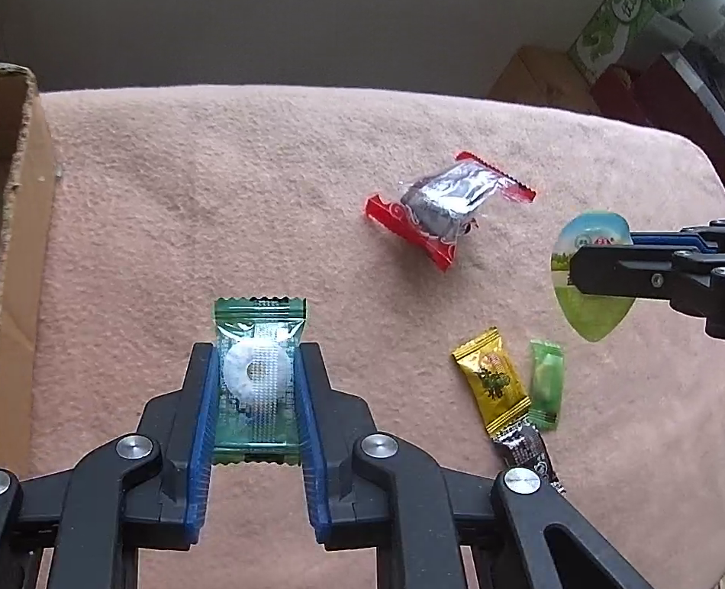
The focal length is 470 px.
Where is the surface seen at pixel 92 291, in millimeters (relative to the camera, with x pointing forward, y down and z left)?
(176, 1, 113)

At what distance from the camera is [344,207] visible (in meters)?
0.23

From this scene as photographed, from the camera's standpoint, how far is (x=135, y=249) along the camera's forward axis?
18.8cm

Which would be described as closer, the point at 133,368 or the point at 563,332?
the point at 133,368

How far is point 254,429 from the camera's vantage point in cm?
10.8

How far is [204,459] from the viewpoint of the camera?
0.262 ft

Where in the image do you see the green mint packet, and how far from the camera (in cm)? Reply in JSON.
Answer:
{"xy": [259, 378], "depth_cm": 11.5}

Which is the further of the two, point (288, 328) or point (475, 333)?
point (475, 333)

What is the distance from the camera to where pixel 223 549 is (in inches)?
6.28

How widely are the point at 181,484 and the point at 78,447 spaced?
0.12 m

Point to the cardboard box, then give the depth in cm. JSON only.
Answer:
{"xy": [14, 264], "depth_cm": 12.1}

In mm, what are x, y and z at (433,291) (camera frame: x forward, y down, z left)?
(234, -1, -35)

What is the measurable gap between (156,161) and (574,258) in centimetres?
19.3

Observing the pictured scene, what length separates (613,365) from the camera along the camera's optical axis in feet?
0.86

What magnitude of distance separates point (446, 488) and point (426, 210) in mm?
160

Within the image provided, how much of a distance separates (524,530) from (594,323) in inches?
5.12

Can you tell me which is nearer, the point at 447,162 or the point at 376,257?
the point at 376,257

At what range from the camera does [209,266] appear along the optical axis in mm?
198

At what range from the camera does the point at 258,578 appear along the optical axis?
6.28 inches
